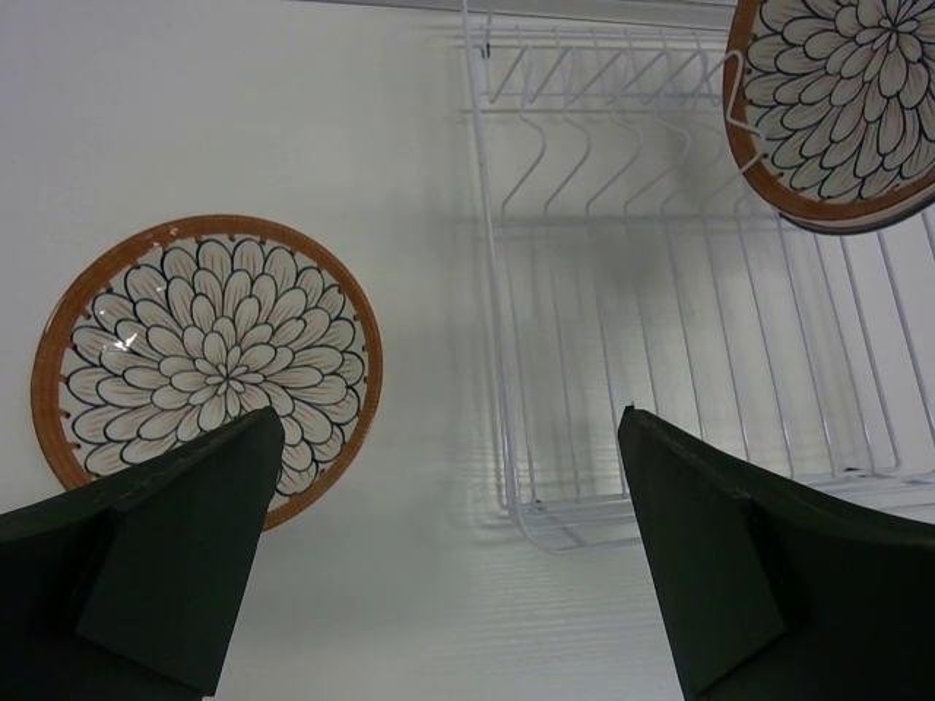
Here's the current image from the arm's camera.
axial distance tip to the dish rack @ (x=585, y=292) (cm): 22.1
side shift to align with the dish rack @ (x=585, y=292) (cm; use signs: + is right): +9.1
